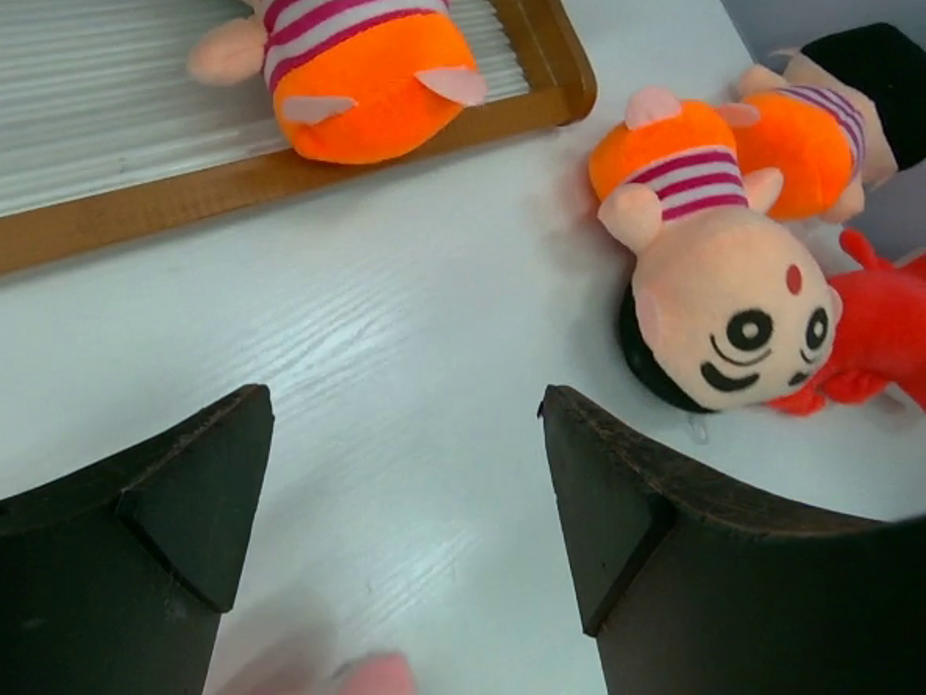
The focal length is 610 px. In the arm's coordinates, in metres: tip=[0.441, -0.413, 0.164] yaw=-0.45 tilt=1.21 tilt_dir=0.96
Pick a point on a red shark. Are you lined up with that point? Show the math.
Red shark: pixel (879, 350)
Going straight down, the gripper lands at: (297, 448)
Gap right in the picture: about 0.347 m
Gap up in the picture: about 0.065 m
Picture right, in the arm's axes = (cos(yaw), sin(yaw)) = (cos(-0.45), sin(-0.45)) = (0.900, -0.435)
Picture up, in the arm's axes = (-sin(yaw), cos(yaw)) = (0.435, 0.900)
Move = gap right * picture right + gap up * picture up = 0.347 * (0.900, -0.435) + 0.065 * (0.435, 0.900) = (0.341, -0.092) m
Goal = tip + move = (0.441, -0.413) + (0.341, -0.092) = (0.782, -0.505) m
Distance to move = sqrt(0.341^2 + (-0.092)^2) = 0.353 m
Lined up (within 0.02 m)? 0.353 >= 0.02, so no
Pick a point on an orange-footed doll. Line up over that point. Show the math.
Orange-footed doll: pixel (361, 55)
Going straight down, the gripper lands at: (297, 448)
Gap right in the picture: about -0.003 m
Gap up in the picture: about 0.131 m
Picture right, in the arm's axes = (cos(yaw), sin(yaw)) = (cos(-0.45), sin(-0.45)) = (0.900, -0.435)
Picture up, in the arm's axes = (-sin(yaw), cos(yaw)) = (0.435, 0.900)
Move = gap right * picture right + gap up * picture up = -0.003 * (0.900, -0.435) + 0.131 * (0.435, 0.900) = (0.054, 0.119) m
Goal = tip + move = (0.441, -0.413) + (0.054, 0.119) = (0.495, -0.294) m
Distance to move = sqrt(0.054^2 + 0.119^2) = 0.131 m
Lined up already (within 0.02 m)? 0.131 >= 0.02, so no
